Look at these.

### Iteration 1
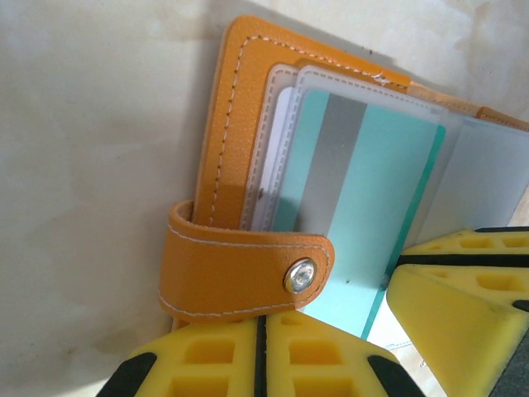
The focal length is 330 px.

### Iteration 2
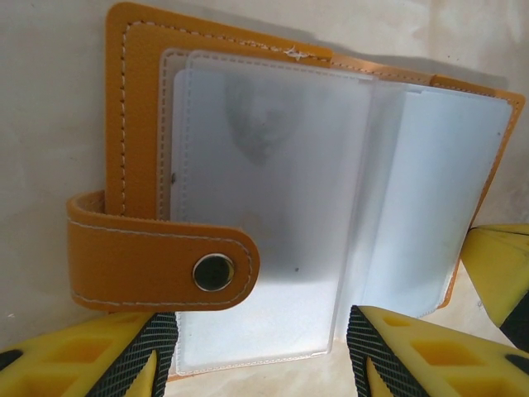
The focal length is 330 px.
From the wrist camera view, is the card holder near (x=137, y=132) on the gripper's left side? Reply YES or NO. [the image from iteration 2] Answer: YES.
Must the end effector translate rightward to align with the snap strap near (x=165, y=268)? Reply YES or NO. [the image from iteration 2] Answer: NO.
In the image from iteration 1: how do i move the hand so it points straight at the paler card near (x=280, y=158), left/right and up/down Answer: Right by 0.2 inches; up by 1.8 inches.
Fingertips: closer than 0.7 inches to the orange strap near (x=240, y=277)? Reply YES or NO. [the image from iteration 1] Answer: NO.
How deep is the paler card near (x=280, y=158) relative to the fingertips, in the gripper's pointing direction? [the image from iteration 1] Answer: Around 0.3 inches.
